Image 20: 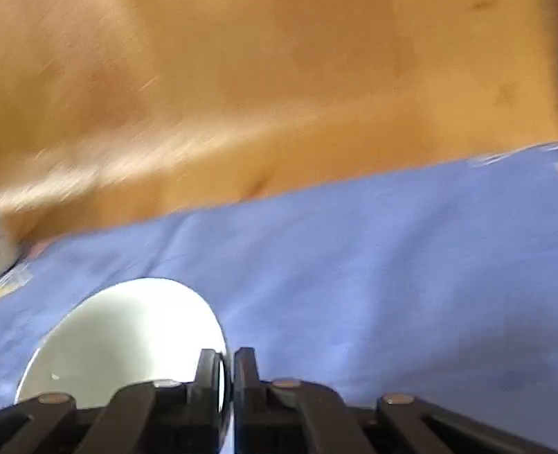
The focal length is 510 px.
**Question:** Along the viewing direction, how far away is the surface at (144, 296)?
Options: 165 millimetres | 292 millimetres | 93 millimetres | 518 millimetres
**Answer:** 165 millimetres

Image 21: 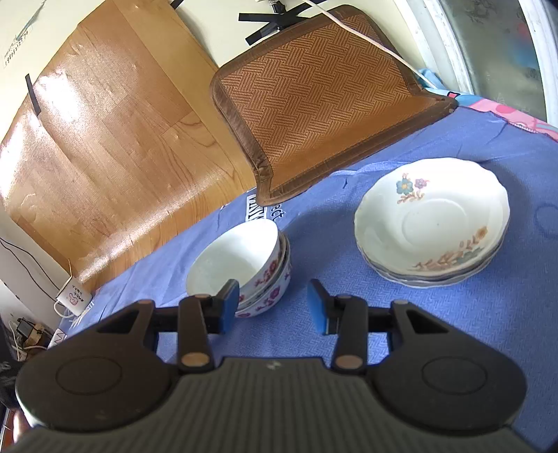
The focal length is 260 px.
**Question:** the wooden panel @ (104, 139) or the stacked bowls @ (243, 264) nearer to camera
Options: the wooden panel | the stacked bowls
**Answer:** the stacked bowls

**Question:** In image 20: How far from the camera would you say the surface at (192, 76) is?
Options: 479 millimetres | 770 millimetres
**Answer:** 479 millimetres

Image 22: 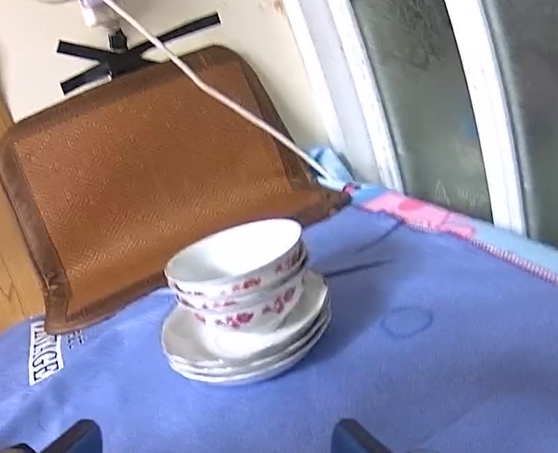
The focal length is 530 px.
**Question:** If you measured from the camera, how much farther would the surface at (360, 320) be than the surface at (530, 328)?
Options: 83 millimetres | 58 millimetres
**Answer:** 58 millimetres

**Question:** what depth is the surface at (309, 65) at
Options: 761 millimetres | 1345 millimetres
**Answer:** 761 millimetres

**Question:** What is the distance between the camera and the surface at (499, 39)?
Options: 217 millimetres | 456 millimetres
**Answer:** 456 millimetres

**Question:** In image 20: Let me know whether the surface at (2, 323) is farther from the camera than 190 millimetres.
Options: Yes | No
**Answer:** Yes

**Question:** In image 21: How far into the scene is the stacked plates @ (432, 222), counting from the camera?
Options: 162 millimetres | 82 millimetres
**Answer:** 162 millimetres

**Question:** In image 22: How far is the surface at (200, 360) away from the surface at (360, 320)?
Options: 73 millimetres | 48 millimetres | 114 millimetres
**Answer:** 114 millimetres

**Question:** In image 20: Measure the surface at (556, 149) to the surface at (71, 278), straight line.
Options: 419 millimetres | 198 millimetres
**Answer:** 419 millimetres

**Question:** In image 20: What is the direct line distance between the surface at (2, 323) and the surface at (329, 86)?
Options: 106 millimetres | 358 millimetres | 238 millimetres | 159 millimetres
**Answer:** 358 millimetres

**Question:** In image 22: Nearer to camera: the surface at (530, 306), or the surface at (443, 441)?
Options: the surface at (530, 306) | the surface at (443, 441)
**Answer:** the surface at (443, 441)

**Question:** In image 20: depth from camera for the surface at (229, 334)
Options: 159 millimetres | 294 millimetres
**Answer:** 294 millimetres

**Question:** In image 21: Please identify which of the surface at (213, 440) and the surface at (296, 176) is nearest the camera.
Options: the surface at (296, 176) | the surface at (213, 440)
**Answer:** the surface at (213, 440)

